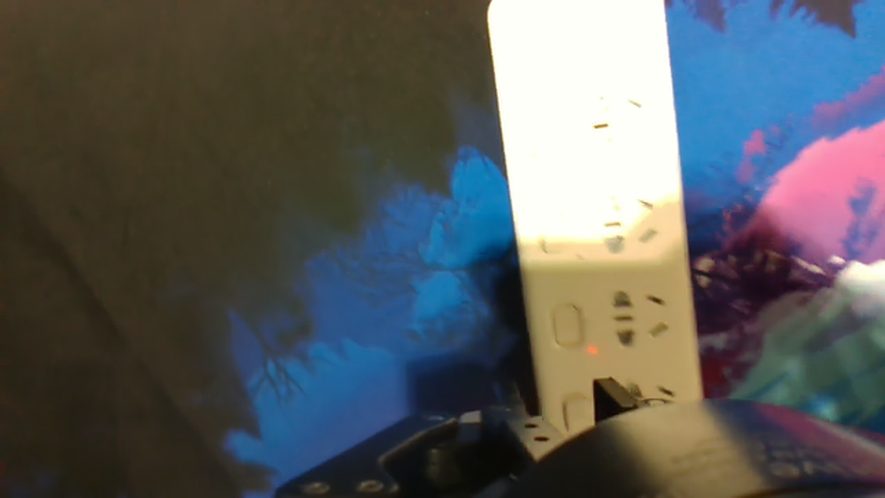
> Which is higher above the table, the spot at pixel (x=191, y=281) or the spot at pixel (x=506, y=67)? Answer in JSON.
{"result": "spot at pixel (x=506, y=67)"}
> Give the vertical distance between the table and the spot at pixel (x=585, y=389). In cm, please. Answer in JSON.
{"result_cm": 2.8}
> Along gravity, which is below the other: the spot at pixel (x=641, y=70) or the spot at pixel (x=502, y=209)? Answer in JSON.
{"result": "spot at pixel (x=502, y=209)"}
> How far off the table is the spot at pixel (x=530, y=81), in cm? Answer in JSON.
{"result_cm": 2.7}
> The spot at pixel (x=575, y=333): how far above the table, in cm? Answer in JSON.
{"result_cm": 2.8}
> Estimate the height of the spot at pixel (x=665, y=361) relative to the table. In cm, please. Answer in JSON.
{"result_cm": 2.9}
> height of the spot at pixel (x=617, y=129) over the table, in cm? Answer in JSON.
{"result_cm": 2.8}
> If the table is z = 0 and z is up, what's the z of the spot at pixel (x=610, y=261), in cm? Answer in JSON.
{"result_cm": 2.8}
